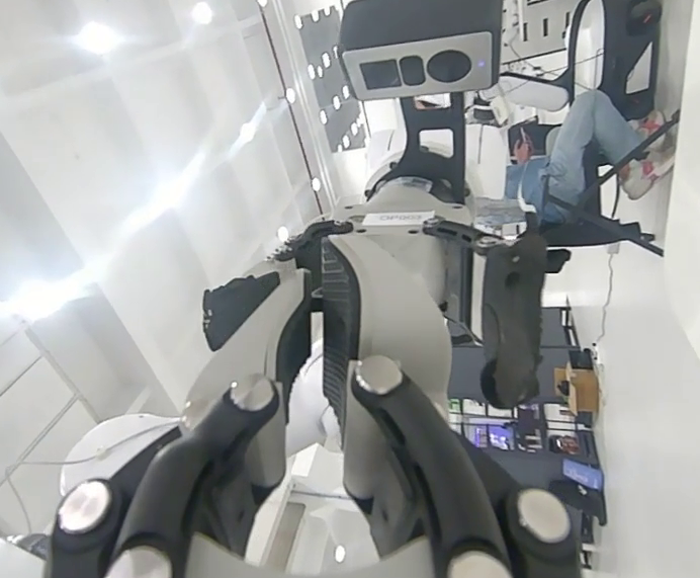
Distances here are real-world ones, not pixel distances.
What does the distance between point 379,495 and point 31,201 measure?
14.048ft

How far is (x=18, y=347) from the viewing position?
3.41 m

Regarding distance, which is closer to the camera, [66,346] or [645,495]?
[645,495]

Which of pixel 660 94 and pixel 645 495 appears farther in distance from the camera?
pixel 645 495

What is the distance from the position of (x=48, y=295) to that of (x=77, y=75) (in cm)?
194.9

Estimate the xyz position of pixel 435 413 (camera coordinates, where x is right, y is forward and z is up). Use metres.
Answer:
(0.015, 0.083, -0.022)

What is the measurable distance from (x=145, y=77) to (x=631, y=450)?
16.828 feet

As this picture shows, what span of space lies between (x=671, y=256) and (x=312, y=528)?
5707mm

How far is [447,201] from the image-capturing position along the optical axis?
260 millimetres

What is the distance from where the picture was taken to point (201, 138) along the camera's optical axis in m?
4.90

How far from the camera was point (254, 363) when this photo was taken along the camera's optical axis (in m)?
0.10

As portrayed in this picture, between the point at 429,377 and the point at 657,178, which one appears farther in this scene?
the point at 657,178

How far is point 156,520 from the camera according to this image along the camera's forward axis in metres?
0.07

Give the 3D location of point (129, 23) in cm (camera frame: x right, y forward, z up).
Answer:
(-216.5, 410.2, 260.1)

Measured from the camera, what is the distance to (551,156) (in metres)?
2.35

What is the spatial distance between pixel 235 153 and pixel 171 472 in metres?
5.72

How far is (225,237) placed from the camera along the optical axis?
17.017 ft

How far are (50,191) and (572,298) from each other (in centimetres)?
481.9

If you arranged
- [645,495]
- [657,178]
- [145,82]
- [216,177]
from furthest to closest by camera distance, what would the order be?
[216,177]
[145,82]
[645,495]
[657,178]

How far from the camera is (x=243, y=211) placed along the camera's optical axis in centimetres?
547.0

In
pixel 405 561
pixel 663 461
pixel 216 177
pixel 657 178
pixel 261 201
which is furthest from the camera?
pixel 261 201

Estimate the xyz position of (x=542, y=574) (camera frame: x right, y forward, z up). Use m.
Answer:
(0.026, 0.067, -0.039)

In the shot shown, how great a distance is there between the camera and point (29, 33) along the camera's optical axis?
3365mm
